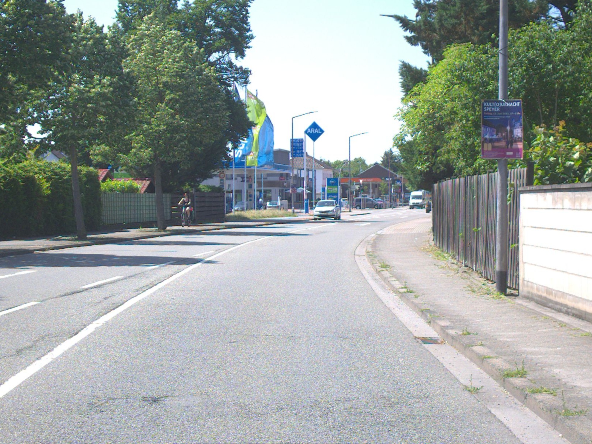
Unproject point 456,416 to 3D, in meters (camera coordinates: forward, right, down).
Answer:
(9.16, 1.16, 1.39)

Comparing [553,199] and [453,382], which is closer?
[453,382]

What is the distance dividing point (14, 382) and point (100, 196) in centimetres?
4305

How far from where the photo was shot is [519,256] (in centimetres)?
1976

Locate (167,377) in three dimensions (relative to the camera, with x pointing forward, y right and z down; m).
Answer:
(10.77, -1.09, 1.31)

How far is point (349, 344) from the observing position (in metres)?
13.5

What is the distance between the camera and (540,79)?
23.3 m

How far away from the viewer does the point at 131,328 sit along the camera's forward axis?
14.7 meters

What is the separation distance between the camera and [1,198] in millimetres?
41689

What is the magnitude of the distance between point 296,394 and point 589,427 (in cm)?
261

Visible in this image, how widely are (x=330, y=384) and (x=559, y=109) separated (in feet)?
50.2

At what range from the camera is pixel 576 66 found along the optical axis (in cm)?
2262

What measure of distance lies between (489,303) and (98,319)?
542 cm

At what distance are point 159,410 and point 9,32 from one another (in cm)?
2180

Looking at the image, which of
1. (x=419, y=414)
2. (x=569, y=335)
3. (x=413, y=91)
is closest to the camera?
(x=419, y=414)

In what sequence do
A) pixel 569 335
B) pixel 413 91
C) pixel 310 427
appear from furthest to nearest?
pixel 413 91
pixel 569 335
pixel 310 427

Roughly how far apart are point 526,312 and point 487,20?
21061mm

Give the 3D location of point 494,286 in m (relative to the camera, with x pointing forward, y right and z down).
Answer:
(20.53, 3.20, 1.04)

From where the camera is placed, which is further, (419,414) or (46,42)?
(46,42)

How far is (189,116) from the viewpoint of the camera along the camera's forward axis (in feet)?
172

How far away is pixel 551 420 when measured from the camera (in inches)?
347

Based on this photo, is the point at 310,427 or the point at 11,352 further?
the point at 11,352

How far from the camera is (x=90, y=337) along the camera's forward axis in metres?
13.7
